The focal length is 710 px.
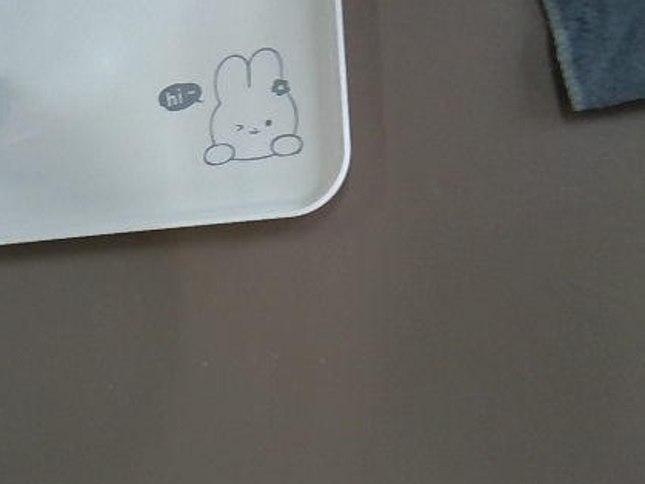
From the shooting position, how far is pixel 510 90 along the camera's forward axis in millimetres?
354

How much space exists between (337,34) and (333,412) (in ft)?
0.654

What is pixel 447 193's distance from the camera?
35.8 cm

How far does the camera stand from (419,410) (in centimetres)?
35.1

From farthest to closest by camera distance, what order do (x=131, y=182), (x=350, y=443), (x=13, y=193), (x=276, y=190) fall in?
(x=13, y=193) → (x=131, y=182) → (x=276, y=190) → (x=350, y=443)

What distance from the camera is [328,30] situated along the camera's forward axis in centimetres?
38.6

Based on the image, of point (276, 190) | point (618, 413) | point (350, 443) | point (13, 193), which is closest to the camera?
point (618, 413)

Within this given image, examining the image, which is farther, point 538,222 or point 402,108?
point 402,108

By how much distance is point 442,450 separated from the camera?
0.346m

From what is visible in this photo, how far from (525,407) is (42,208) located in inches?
11.92

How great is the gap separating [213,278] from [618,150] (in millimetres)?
215

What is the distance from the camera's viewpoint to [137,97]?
421 mm

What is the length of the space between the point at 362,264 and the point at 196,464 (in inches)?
5.64

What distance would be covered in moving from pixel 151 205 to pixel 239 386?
11.6 cm

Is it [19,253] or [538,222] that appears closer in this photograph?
[538,222]

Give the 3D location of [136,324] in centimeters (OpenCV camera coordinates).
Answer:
(-10.8, 4.8, 40.7)

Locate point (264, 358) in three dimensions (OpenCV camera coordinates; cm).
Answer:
(-3.1, 6.2, 38.0)

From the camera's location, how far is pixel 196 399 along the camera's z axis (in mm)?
390

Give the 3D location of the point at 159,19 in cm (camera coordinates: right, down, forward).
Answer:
(-9.7, -13.2, 42.3)

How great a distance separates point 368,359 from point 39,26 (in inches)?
11.74

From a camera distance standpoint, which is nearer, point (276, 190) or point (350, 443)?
point (350, 443)

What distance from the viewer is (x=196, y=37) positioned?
413 mm

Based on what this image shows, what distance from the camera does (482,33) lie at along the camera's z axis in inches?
14.22
